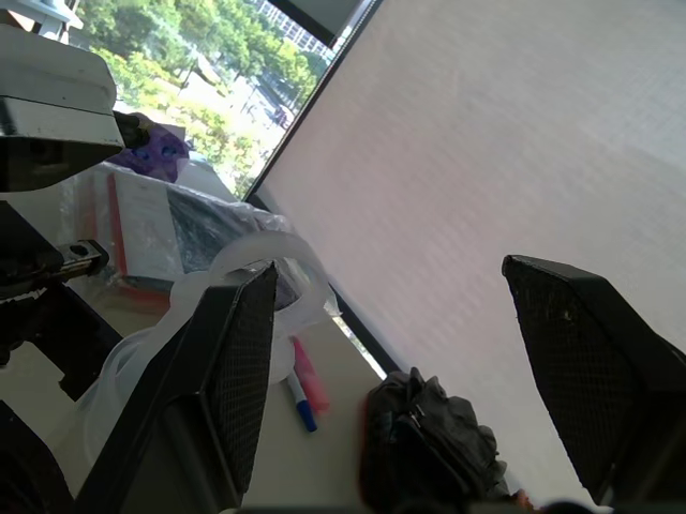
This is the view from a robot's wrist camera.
Question: The marker pen @ x=300, y=401 is how far from the camera, in inches? Answer in JSON.
Answer: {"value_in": 17.1}

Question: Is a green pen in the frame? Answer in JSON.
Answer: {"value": false}

